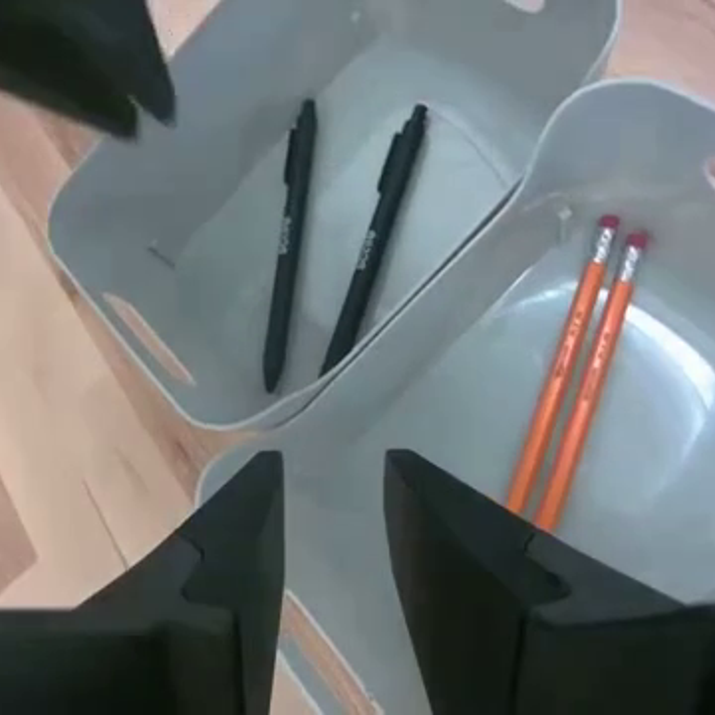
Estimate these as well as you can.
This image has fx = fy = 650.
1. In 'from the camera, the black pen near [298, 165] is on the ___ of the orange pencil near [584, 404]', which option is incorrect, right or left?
Right.
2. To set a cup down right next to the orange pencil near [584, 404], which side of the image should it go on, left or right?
Right.
